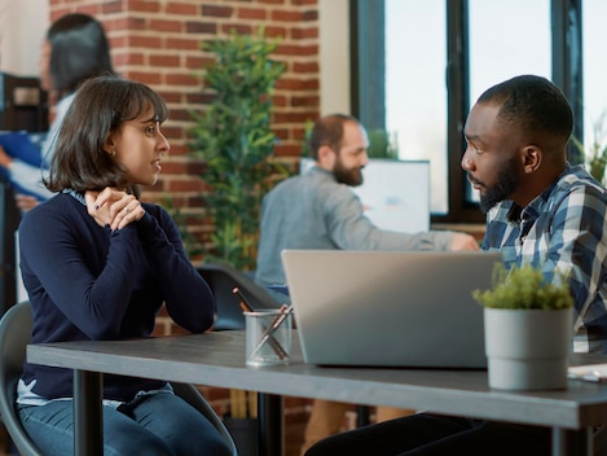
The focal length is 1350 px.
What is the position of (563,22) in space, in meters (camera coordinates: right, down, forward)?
(1.09, -0.86, 5.65)

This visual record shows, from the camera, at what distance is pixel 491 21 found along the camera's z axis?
19.5 feet

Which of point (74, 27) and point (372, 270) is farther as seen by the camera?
point (74, 27)

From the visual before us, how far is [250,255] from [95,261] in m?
2.95

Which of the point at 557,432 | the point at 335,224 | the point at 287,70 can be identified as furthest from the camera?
the point at 287,70

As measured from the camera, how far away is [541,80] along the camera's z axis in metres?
2.68

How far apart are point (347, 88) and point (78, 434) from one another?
157 inches

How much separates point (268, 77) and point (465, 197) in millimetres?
1040

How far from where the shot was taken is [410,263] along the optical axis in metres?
2.08

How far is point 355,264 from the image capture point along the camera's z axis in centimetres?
211

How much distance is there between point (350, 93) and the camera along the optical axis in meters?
6.37

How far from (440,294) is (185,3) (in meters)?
3.97

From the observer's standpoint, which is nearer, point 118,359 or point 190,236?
point 118,359

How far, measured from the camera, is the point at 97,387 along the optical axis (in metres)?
2.57

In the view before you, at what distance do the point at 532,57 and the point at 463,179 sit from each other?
2.04ft

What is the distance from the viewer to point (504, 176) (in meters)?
2.66

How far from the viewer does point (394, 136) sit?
20.1ft

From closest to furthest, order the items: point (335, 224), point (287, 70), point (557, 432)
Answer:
point (557, 432), point (335, 224), point (287, 70)

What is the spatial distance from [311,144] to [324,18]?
101cm

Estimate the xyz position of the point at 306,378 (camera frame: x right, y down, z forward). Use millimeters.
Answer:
(4, 233, 2098)

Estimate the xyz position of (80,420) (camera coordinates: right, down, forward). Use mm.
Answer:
(-420, 362, 2557)

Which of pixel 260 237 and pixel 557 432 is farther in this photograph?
pixel 260 237

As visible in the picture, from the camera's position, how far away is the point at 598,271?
245 cm
